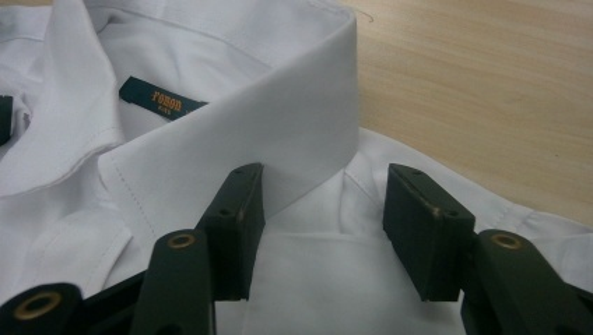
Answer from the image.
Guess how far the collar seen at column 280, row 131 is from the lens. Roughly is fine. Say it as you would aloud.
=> Four inches.
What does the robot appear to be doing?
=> Handling a shirt, perhaps to fold it
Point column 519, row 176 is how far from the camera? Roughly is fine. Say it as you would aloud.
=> Five inches.
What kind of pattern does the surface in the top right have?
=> It has a light, streaky wood grain.
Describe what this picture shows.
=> A white collared shirt lies on a pale wooden surface, with a small dark tag visible inside its neck. Two black gripper fingers with brass-coloured fittings reach in from the bottom of the view, open above the fabric.
